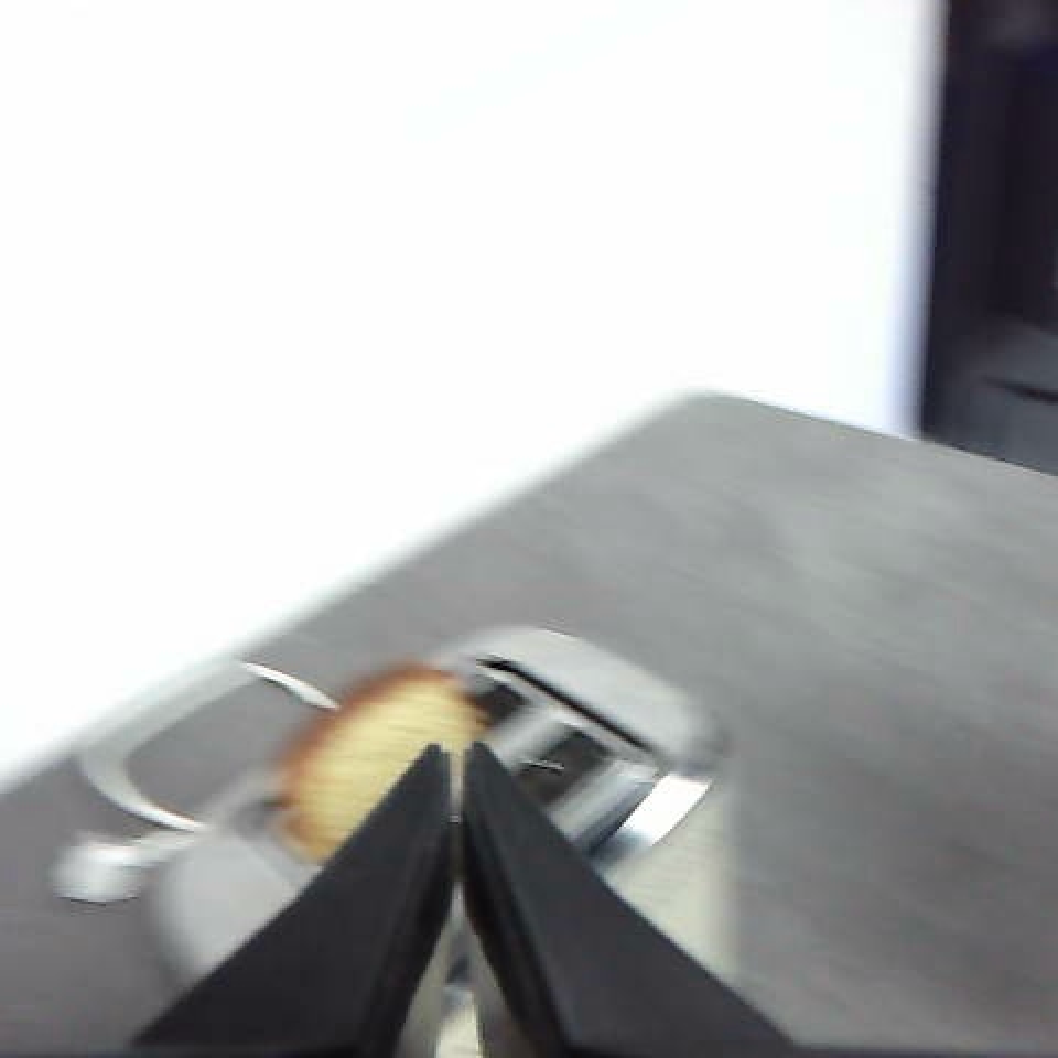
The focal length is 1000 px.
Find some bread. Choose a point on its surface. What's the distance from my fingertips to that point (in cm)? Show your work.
Where the fingertips would meet: at (465, 770), depth ~ 12.3 cm
Bread: at (349, 759), depth ~ 43.7 cm
Ahead = object depth - fingertip depth = 43.7 - 12.3 = 31.4 cm
Right of the fingertips ~ -4.8 cm
Down from the fingertips ~ 7.1 cm
Distance = sqrt(ahead**2 + right**2 + down**2) = sqrt(31.4**2 + (-4.8)**2 + 7.1**2) = 32.5 cm
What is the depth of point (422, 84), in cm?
84.9
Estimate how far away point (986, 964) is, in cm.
55.1
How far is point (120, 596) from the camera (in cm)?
79.2
